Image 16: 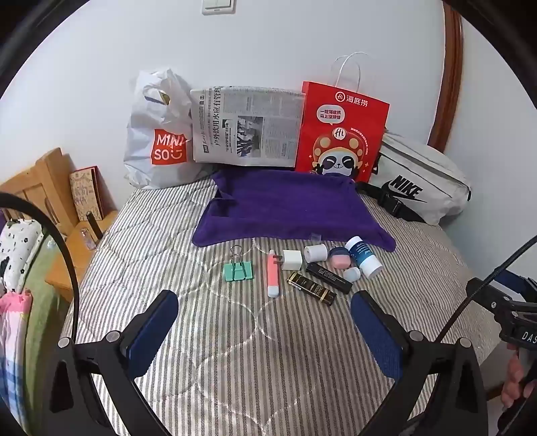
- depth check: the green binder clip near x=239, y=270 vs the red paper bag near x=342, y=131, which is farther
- The red paper bag.
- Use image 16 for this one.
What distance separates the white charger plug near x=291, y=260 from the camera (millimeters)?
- 314 mm.
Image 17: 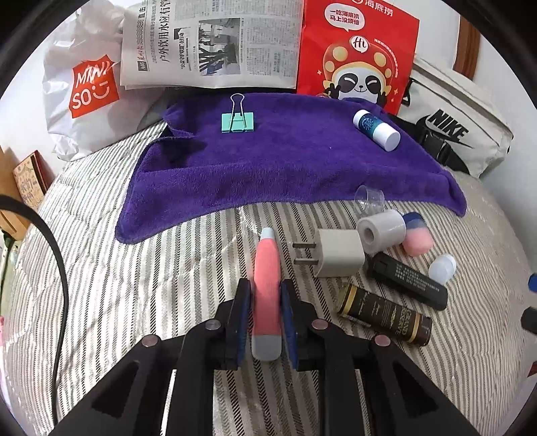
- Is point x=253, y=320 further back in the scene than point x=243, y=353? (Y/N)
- Y.
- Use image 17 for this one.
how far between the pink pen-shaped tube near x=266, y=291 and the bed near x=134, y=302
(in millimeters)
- 93 mm.
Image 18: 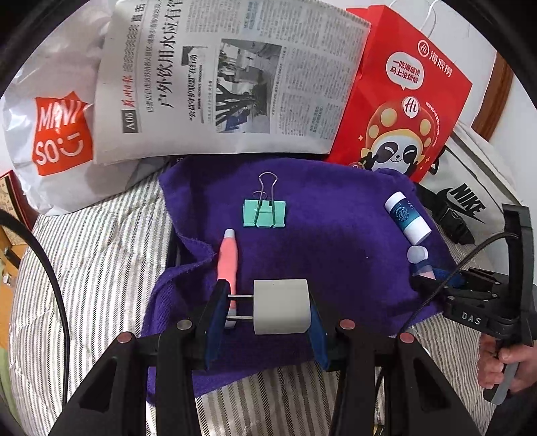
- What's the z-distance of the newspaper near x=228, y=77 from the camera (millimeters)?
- 155 mm.
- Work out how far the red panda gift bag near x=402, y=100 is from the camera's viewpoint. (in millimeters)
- 189 mm.
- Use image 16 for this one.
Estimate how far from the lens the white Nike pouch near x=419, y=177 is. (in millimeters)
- 432 mm.
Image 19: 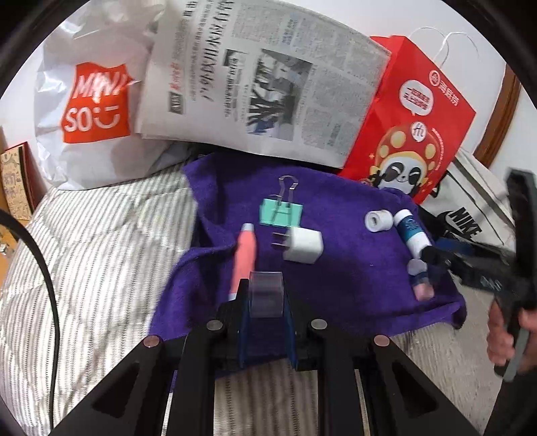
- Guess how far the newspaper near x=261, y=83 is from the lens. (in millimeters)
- 179 mm.
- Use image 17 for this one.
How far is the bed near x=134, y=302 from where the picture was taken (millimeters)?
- 115 mm.
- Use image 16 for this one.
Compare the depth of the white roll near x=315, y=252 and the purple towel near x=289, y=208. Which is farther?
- The purple towel.
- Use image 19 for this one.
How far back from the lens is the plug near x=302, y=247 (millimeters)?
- 178 mm.
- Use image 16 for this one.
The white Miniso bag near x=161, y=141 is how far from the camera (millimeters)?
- 391 mm.
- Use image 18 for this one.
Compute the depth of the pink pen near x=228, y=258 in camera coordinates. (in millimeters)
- 169 mm.
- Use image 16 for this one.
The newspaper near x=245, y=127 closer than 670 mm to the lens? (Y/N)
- Y.
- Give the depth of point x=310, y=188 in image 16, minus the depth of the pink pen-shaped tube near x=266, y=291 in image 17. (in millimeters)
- 399 mm.
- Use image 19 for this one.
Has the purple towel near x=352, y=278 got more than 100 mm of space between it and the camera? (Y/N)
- Y.
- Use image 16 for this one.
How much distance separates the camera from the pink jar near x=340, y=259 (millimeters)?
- 331 mm.
